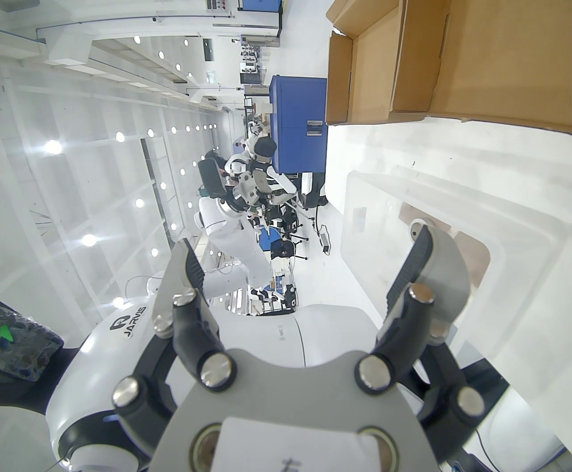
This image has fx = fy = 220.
estimated 3D distance, point (514, 301) to point (124, 254) (m): 5.63
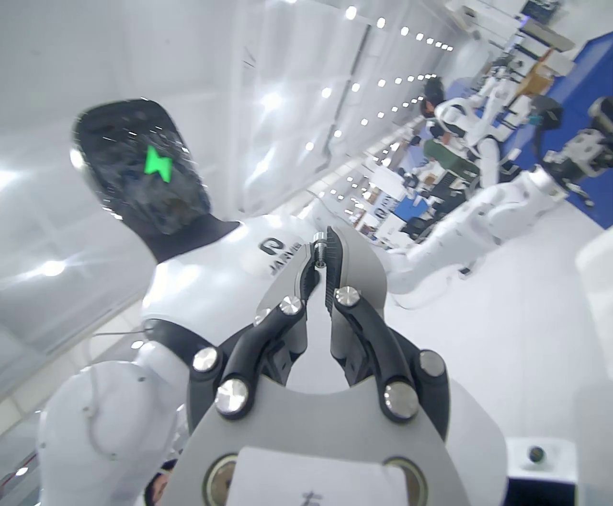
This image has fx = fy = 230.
estimated 3D distance, point (69, 294) to point (113, 172) (m): 4.82
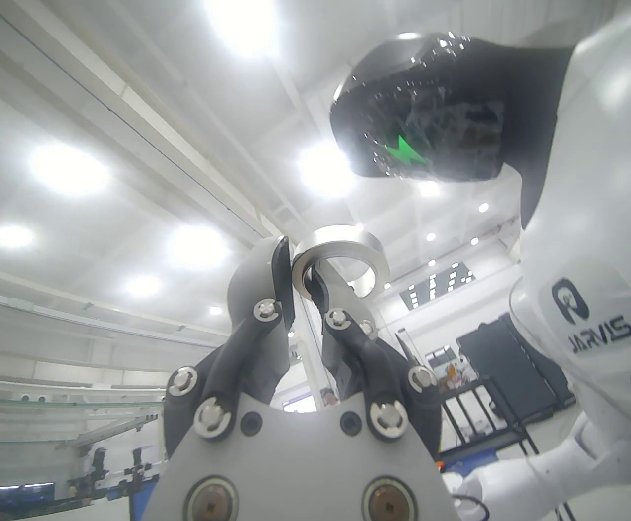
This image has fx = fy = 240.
estimated 3D distance, point (126, 24) to point (491, 272) (m): 9.43
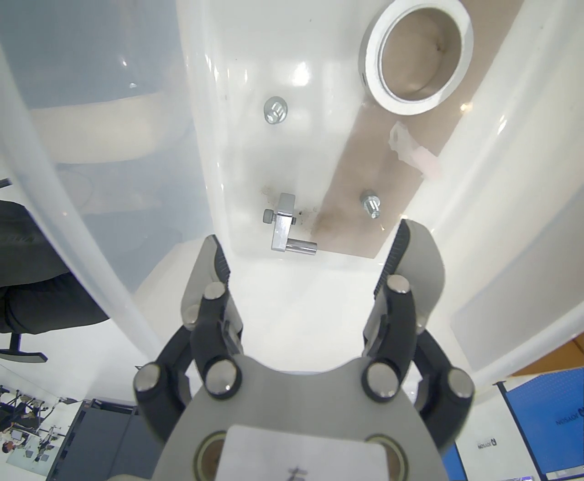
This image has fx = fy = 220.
estimated 3D distance, point (489, 450) to the label at pixel (305, 451) (m): 4.61
